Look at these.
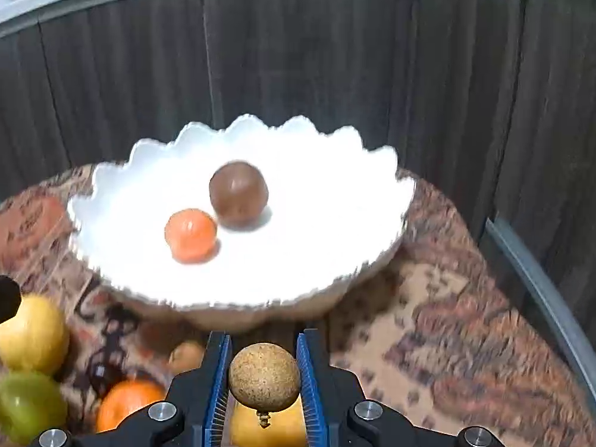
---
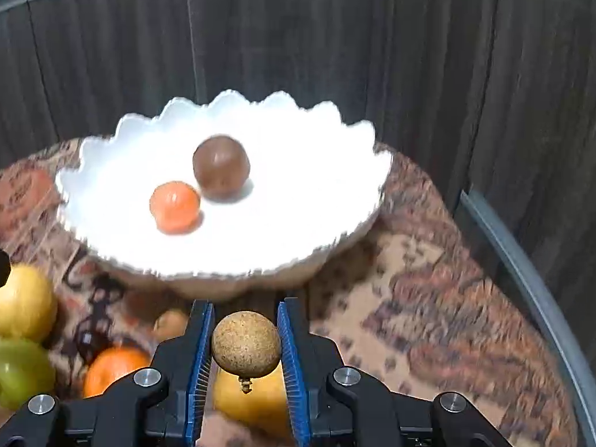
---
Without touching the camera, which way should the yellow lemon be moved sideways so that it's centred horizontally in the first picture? right
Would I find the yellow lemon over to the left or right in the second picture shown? left
